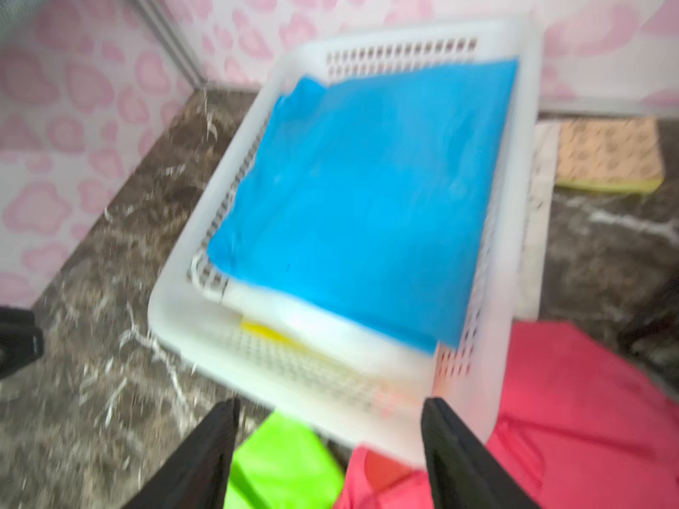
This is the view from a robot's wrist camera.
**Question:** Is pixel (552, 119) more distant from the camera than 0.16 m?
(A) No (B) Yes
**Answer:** B

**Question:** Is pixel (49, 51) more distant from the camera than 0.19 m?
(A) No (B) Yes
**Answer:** B

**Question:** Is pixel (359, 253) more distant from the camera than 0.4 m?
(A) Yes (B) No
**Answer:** B

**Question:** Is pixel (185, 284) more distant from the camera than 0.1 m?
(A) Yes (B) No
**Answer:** A

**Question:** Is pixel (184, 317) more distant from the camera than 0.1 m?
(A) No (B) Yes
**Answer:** B

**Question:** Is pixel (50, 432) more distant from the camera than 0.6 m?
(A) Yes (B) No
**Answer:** B

